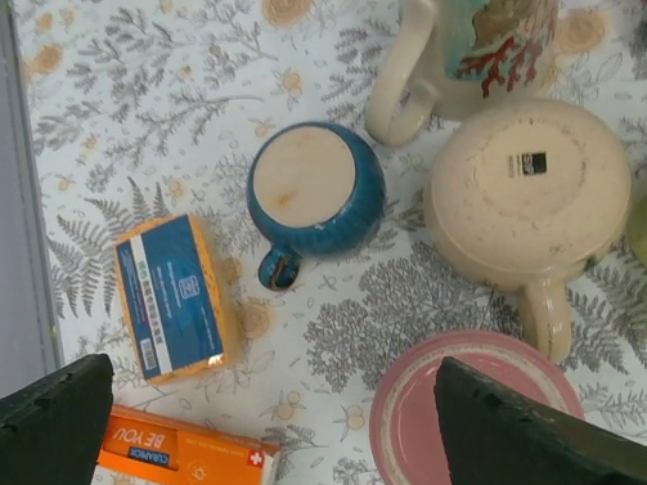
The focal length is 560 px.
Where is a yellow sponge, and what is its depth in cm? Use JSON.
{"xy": [167, 291], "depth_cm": 37.3}
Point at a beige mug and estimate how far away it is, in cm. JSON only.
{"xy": [528, 175], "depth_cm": 25.7}
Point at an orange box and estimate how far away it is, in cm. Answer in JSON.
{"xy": [187, 456], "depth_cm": 35.1}
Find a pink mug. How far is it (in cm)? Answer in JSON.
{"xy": [412, 426], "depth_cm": 22.9}
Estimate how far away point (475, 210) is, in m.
0.268
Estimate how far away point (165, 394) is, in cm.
40.0
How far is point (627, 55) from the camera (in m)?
0.333
